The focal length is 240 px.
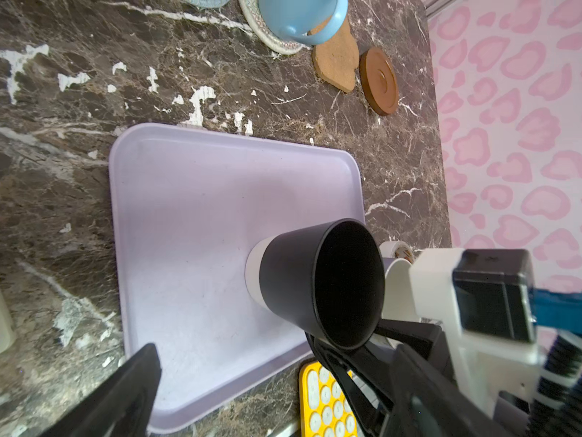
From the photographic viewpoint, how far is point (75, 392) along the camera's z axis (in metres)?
0.151

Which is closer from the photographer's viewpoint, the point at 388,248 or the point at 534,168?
the point at 388,248

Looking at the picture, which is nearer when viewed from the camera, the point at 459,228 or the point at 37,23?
the point at 37,23

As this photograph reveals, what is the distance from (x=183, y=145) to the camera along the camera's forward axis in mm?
208

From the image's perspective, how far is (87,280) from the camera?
16.0 centimetres

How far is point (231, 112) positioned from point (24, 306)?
0.704 ft

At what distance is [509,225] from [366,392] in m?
0.626

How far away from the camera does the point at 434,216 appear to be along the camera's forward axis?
22.67 inches

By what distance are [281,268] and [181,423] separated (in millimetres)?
134

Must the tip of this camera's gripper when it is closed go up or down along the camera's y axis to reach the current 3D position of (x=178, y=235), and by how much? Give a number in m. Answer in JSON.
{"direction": "up", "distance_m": 0.038}

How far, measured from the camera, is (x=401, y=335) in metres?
0.187

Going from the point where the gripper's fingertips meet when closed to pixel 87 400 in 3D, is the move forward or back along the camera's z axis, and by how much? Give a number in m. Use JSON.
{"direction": "back", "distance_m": 0.030}

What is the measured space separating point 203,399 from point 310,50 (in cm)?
39.7

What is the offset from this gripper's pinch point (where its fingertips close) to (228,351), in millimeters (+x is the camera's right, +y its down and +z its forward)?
(-50, 63, 128)

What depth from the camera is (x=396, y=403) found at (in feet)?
0.313

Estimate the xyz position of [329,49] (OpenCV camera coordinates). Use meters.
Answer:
(0.054, -0.227, 0.357)

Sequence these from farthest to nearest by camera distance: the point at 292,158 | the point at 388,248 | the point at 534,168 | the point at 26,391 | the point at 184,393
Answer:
the point at 534,168
the point at 388,248
the point at 292,158
the point at 184,393
the point at 26,391

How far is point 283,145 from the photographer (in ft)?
0.900

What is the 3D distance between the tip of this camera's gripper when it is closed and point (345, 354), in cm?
10.5

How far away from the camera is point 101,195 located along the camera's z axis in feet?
0.555

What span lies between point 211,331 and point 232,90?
0.222 metres

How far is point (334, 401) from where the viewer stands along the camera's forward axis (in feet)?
0.959

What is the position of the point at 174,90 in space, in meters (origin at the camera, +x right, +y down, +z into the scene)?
(-0.105, -0.107, 0.211)

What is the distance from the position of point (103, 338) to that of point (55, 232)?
0.075m

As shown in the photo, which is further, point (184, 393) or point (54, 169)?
point (184, 393)

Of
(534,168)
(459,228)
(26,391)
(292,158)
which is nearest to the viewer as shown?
(26,391)

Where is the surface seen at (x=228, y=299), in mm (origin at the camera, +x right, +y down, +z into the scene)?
(-59, 71, 226)
